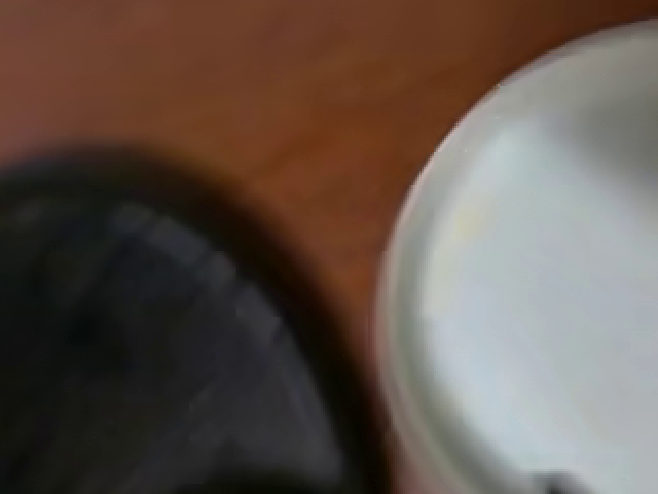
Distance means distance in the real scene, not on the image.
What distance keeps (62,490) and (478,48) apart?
276mm

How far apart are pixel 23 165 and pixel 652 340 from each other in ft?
1.01

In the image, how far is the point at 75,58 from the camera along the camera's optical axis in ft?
1.18

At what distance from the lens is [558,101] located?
0.23 metres

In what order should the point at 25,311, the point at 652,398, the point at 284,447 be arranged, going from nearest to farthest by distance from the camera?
the point at 652,398
the point at 284,447
the point at 25,311

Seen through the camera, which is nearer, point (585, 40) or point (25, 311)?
point (585, 40)

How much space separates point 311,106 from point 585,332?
15.0 cm

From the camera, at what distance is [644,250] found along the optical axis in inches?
9.05

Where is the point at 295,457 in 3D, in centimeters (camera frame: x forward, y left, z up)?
(27.1, 1.4, -8.7)

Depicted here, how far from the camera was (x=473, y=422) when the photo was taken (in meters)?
0.24

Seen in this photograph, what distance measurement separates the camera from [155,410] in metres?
0.30

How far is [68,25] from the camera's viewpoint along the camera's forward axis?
36.4 centimetres

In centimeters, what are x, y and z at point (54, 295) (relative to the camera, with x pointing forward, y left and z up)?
(33.6, 13.5, -2.5)

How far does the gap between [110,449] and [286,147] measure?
162mm

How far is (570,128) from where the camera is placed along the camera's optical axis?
0.24 metres

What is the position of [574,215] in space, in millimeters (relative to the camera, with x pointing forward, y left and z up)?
(239, -90, 11)

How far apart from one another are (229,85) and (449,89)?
0.345 ft

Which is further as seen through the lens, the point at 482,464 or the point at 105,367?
the point at 105,367

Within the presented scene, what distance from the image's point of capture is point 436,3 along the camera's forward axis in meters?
0.28

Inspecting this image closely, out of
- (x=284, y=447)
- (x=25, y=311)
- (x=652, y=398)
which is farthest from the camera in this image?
(x=25, y=311)

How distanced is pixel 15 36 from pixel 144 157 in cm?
11.8

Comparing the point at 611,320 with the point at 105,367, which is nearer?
the point at 611,320

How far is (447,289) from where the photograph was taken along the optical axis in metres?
0.25
